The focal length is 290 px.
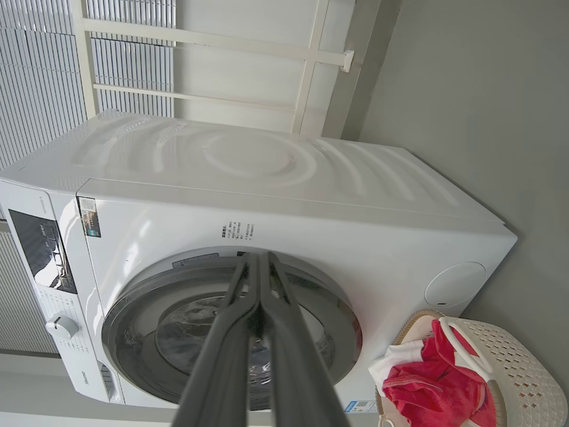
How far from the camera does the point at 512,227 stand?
53.1 centimetres

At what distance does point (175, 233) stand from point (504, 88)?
0.643 m

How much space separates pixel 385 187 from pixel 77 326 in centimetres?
62.5

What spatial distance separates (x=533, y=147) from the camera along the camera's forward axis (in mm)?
518

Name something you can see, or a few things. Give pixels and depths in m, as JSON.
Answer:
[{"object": "dial", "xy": [61, 325], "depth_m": 0.471}, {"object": "dark sticker", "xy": [89, 217], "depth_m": 0.384}, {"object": "black control panel", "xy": [43, 248], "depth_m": 0.403}]

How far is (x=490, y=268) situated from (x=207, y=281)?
0.468 metres

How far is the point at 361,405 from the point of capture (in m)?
0.702

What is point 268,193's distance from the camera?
45.8cm

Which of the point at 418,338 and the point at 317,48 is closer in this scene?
the point at 418,338

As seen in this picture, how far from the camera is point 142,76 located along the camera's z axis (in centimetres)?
114.1

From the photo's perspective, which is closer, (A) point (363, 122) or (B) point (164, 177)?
(B) point (164, 177)

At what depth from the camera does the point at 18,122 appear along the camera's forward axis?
3.851ft

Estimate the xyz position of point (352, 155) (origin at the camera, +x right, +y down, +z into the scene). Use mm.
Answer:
(159, -138, 732)

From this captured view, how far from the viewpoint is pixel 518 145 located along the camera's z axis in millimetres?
544

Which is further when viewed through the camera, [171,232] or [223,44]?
[223,44]

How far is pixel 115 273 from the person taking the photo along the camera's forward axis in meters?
0.432

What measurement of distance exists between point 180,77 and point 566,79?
115.1cm

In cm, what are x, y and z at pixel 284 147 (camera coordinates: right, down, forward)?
(-0.1, -15.0, 68.9)
